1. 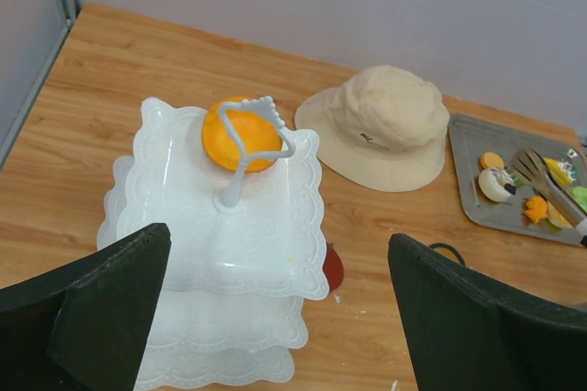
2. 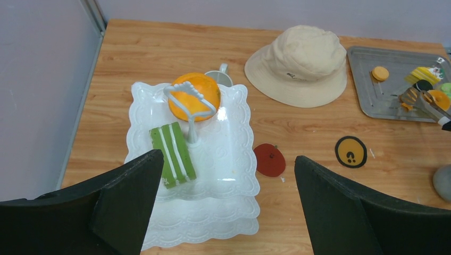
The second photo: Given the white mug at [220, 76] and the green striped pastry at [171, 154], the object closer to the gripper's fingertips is the green striped pastry.
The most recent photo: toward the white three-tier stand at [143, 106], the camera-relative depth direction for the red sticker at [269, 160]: closer
